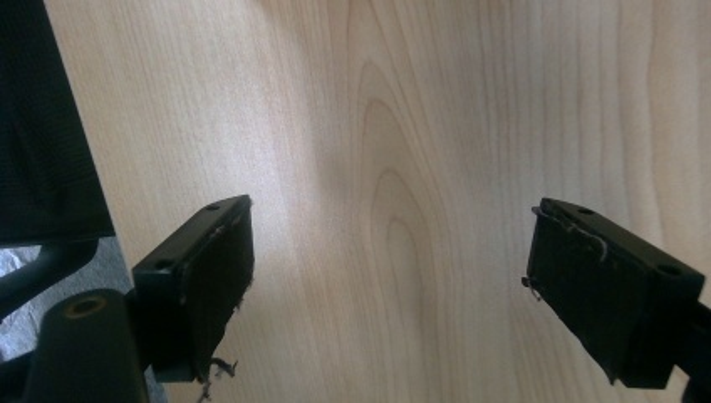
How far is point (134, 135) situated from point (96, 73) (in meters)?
0.029

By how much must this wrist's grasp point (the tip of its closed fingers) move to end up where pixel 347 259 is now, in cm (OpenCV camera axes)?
(-1.2, 2.0, 5.4)

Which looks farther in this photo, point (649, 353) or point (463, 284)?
point (463, 284)

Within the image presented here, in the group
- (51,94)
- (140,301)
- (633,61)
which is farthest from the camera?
(51,94)

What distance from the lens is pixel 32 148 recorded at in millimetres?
203

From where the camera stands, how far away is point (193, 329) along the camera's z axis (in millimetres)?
68

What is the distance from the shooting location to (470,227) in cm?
16.3

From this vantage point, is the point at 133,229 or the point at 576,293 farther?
the point at 133,229

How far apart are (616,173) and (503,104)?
0.059 metres

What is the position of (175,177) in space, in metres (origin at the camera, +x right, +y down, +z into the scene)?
(-0.079, -0.010, 0.160)

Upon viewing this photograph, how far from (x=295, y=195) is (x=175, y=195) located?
5.4 centimetres

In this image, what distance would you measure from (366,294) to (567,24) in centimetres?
14.2

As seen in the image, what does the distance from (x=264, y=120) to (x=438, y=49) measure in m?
0.078

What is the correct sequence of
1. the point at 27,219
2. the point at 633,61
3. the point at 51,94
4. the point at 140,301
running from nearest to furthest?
1. the point at 140,301
2. the point at 633,61
3. the point at 51,94
4. the point at 27,219

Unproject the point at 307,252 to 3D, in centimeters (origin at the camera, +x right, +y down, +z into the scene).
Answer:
(-2.1, 2.3, 16.6)

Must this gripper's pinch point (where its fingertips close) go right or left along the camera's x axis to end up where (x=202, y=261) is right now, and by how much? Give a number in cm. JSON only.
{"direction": "left", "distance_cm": 3.9}

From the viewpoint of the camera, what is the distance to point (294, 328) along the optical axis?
173mm

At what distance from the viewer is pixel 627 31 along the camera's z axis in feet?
0.479

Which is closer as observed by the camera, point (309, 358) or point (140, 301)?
point (140, 301)

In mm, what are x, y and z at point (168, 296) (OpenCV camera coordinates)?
(-33, 17, 64)

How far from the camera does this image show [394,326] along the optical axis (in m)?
0.173

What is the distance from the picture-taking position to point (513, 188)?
15.9 cm

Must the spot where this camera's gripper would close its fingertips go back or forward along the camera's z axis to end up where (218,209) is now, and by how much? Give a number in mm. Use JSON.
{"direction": "back", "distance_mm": 22}

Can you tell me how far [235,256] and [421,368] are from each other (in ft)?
0.418

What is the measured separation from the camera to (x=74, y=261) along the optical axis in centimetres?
38.7

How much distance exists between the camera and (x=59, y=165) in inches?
8.26

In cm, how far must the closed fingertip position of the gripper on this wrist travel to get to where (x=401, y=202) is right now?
5.0
